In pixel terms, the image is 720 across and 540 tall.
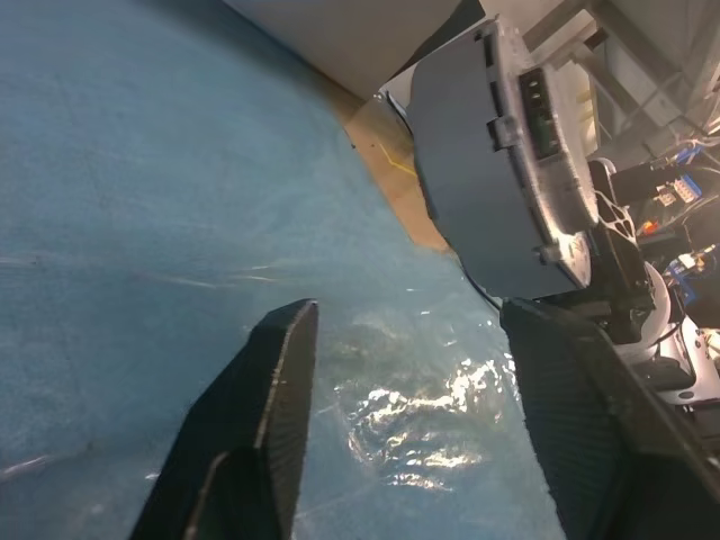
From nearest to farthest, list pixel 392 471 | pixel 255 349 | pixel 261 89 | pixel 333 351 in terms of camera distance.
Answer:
pixel 255 349
pixel 392 471
pixel 333 351
pixel 261 89

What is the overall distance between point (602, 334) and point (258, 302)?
0.633 feet

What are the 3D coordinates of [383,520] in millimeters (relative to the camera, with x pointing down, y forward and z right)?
(119, 211, 10)

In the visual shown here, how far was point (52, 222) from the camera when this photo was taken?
0.575ft

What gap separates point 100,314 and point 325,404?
116mm

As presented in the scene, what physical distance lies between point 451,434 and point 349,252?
0.160m

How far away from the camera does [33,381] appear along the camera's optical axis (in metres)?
0.137

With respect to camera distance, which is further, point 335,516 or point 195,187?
point 195,187

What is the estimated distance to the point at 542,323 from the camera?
8.5 centimetres

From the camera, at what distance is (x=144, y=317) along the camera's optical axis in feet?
0.592

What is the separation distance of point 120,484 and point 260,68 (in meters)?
0.450

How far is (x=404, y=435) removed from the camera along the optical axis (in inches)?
10.54

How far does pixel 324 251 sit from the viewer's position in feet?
1.092

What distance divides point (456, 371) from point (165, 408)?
268 millimetres

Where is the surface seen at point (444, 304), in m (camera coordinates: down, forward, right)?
(0.031, 0.458, 0.085)

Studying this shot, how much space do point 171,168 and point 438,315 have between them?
0.889 feet

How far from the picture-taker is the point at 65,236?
0.577 ft

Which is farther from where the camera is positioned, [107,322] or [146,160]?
[146,160]

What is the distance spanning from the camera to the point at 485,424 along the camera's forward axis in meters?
0.362

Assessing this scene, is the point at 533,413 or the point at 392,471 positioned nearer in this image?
the point at 533,413

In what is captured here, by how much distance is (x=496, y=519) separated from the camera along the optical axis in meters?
0.289

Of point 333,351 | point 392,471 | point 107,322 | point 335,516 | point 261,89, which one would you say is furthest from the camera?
point 261,89

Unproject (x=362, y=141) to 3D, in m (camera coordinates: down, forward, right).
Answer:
(-0.181, 0.597, 0.001)
